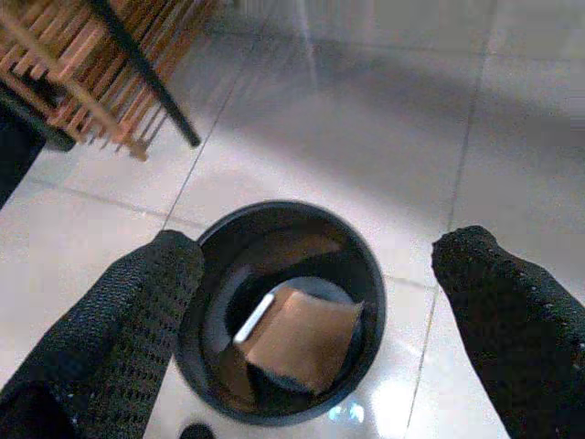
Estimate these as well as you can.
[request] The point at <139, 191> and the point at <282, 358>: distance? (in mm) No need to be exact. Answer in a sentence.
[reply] They're about 489 millimetres apart.
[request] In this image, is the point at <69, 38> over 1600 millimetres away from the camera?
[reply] Nope
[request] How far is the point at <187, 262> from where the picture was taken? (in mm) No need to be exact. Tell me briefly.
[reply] Roughly 95 millimetres.
